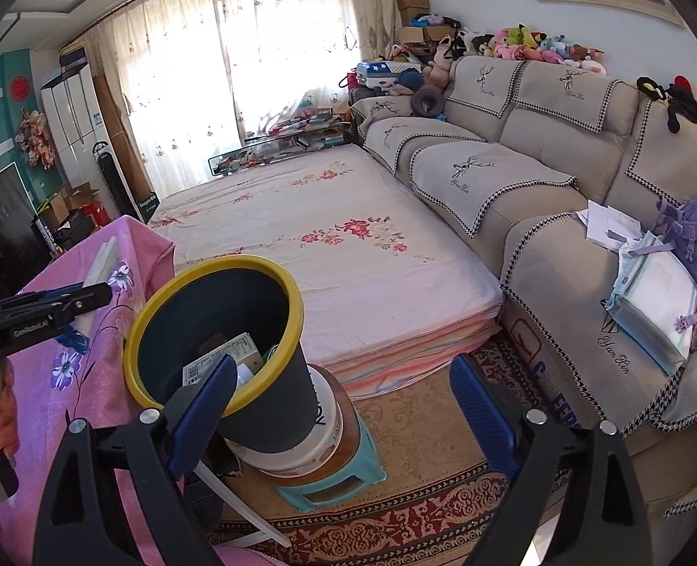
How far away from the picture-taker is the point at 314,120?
88.32 inches

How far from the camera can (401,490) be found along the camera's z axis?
2.118 ft

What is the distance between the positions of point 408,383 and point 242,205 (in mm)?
1385

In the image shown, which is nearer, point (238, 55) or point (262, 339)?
point (262, 339)

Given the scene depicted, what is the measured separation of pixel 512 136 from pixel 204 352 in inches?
63.31

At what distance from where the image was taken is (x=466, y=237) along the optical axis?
3.310ft

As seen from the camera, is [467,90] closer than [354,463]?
No

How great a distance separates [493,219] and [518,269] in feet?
0.65

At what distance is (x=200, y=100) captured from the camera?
199.4cm

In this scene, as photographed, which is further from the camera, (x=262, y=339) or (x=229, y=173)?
(x=229, y=173)

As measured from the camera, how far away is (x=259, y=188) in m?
1.80

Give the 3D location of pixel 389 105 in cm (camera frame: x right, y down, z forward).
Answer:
(29.8, -125.1, 173.6)

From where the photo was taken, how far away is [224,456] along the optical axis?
656 millimetres

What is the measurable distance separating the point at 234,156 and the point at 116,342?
7.932 feet

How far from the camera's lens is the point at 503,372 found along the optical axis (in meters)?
0.86

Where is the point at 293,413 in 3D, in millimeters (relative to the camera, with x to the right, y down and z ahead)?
(-70, 170, 341)

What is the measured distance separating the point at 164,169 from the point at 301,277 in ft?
7.50

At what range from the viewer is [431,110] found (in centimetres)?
171.9

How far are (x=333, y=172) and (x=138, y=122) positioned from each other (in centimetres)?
204.1

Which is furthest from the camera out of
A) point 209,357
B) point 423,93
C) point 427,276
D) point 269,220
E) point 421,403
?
point 423,93

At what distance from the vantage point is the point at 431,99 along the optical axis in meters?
1.70

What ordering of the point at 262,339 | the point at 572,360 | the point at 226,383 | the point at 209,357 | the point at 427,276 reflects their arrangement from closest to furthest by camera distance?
the point at 226,383 < the point at 209,357 < the point at 262,339 < the point at 572,360 < the point at 427,276

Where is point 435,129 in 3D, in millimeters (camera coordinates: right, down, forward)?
(501, -872, 1420)
